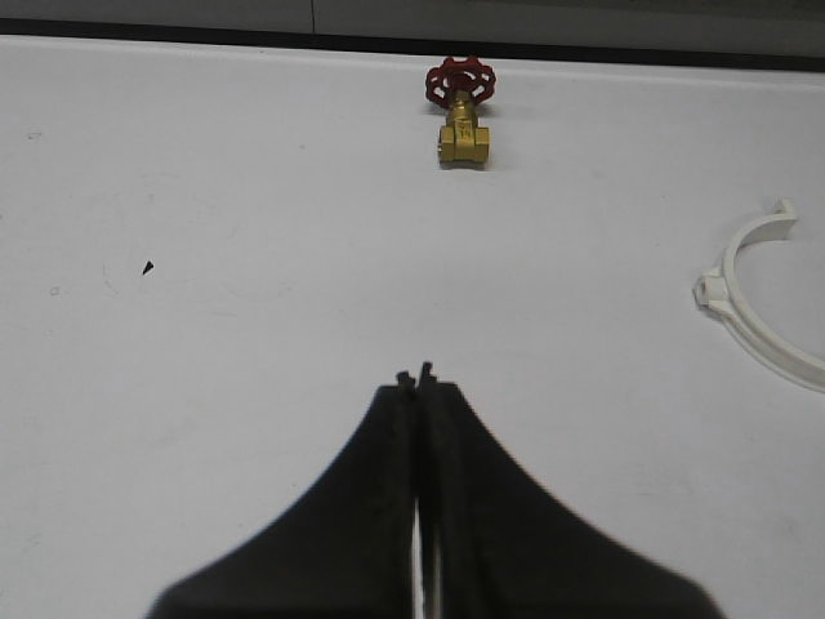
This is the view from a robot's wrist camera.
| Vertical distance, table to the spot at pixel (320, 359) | 0 millimeters |
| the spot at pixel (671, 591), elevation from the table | 246 millimeters |
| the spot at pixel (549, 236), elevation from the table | 0 millimeters |
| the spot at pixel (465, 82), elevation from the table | 32 millimeters |
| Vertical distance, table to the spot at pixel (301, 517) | 233 millimeters |
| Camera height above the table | 311 millimeters |
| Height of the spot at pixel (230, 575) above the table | 243 millimeters |
